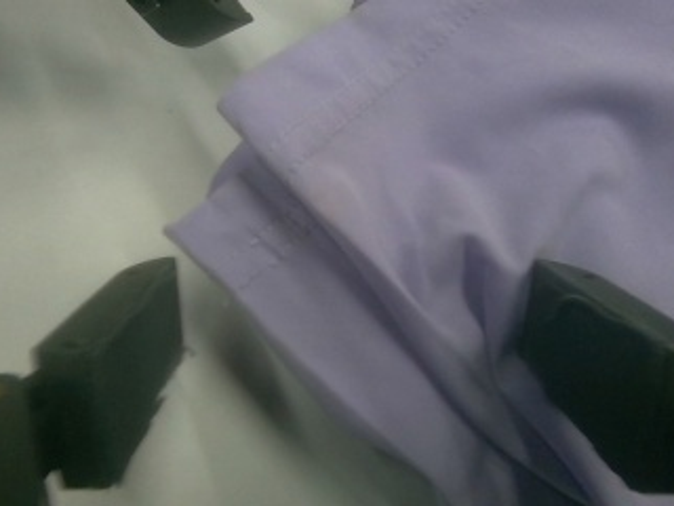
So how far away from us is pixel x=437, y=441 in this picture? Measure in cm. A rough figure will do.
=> 8 cm
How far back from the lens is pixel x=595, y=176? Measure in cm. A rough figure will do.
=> 9 cm
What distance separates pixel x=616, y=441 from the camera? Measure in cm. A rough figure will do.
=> 7 cm
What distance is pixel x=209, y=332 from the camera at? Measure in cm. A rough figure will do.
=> 12 cm
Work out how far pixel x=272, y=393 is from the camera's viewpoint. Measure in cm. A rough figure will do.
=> 12 cm
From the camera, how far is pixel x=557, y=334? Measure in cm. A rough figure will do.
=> 8 cm
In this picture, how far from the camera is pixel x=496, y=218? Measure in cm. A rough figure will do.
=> 9 cm
